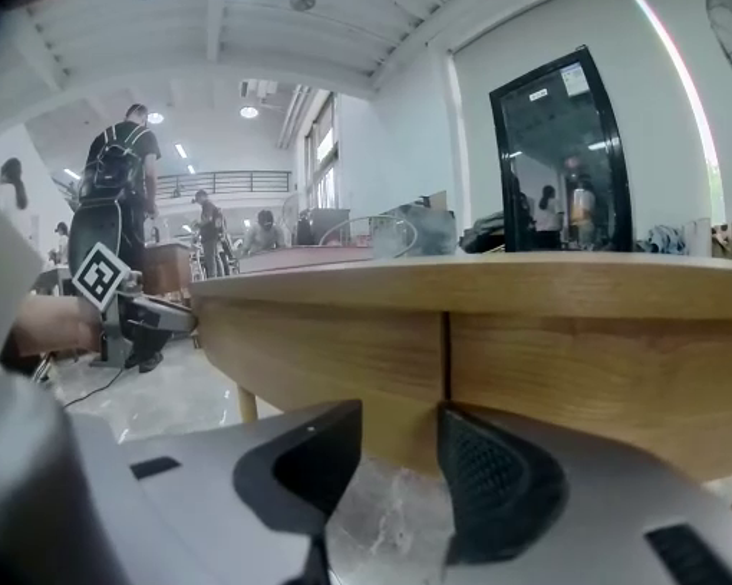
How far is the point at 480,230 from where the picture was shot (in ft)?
3.856

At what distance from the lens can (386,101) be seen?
85.77 inches

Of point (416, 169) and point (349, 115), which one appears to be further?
point (349, 115)

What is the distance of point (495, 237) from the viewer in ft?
3.378

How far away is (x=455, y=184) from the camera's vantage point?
1581mm

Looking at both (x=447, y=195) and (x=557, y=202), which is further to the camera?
(x=447, y=195)

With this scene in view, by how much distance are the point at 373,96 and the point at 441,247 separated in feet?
8.358

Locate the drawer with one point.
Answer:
(333, 354)

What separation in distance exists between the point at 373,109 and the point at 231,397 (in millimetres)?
3413

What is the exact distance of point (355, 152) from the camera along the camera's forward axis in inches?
120.19

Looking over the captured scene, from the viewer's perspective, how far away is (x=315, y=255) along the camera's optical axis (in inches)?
13.78

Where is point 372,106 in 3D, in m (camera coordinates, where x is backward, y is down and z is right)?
(-2.469, -2.590, 0.004)

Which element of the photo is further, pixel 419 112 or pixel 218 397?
pixel 419 112

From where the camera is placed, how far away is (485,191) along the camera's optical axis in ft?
4.930

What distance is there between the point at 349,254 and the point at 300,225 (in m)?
2.342

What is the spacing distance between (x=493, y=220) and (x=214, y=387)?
171.7cm

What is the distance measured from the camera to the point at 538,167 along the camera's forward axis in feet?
1.508

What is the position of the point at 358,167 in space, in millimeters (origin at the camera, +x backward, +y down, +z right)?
(-3017, -1899, -161)
